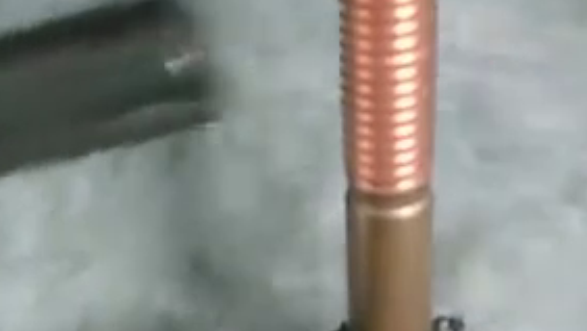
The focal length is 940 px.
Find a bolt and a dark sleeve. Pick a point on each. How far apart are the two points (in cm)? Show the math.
Bolt: pixel (386, 125), depth ~ 10.3 cm
Dark sleeve: pixel (46, 84), depth ~ 12.5 cm
Offset across the image ~ 4.7 cm
Depth offset = 12.5 - 10.3 = 2.2 cm
Distance = sqrt(offset across the image**2 + depth offset**2) = sqrt(4.7**2 + 2.2**2) = 5.2 cm
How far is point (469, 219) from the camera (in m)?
0.15
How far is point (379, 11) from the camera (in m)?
0.10
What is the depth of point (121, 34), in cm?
12.2
